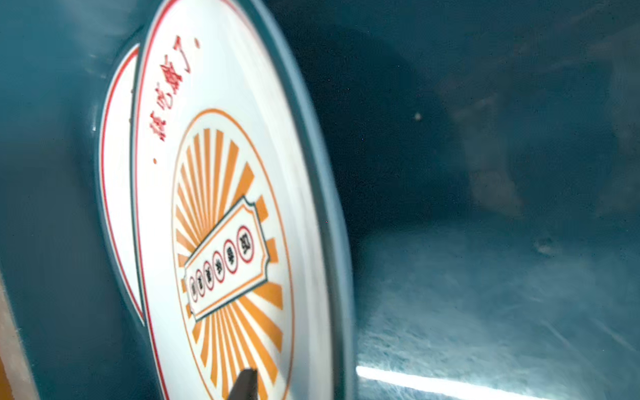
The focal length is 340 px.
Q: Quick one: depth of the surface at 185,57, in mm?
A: 116 mm
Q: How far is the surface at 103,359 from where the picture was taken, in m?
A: 0.205 m
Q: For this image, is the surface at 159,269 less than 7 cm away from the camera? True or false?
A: false
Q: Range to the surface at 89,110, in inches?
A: 7.6 in
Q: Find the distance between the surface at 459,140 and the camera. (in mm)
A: 104 mm
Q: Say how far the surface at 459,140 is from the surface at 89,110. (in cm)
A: 20.2 cm
